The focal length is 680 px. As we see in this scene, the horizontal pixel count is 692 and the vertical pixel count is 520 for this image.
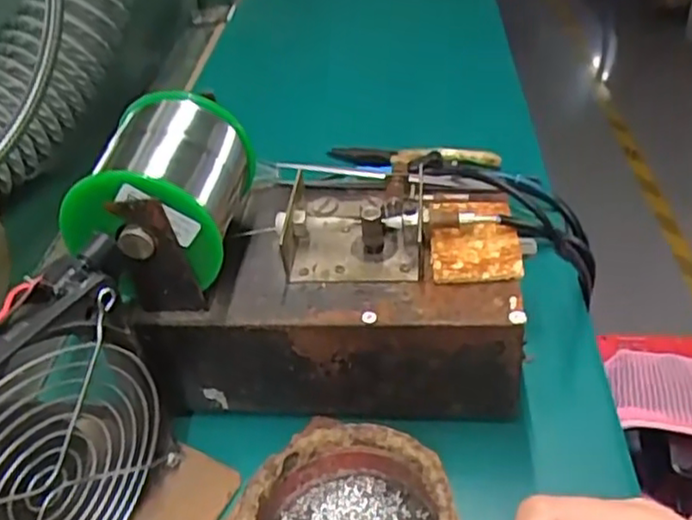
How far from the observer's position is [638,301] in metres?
1.60

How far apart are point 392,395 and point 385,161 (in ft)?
0.72

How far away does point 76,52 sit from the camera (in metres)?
0.53

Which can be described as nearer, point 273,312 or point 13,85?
point 273,312

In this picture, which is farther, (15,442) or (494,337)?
(494,337)

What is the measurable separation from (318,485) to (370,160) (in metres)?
0.27

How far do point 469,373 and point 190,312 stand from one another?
13.1 centimetres

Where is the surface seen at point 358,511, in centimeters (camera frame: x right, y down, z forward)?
(0.5, 10.7, 29.1)

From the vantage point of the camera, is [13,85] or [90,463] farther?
[13,85]

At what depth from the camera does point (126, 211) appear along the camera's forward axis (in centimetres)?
27.8

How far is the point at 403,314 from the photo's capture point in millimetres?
300

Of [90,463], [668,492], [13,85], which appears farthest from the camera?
[668,492]

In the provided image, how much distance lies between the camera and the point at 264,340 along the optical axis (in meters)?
0.31

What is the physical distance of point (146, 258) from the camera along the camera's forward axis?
290 millimetres

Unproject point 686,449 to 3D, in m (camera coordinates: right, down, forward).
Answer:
(0.274, 0.153, 0.549)

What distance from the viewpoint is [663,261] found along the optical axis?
1.55m

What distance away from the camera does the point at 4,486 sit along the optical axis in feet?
0.79

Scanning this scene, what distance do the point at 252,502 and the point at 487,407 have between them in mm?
122

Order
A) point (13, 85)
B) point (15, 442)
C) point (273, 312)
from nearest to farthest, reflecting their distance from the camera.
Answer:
point (15, 442), point (273, 312), point (13, 85)

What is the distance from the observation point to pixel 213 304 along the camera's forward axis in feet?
1.03

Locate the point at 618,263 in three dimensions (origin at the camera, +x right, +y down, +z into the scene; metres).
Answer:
(0.619, 0.007, 1.549)

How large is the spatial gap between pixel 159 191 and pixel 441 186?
0.16 metres

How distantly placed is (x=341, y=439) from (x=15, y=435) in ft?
0.42
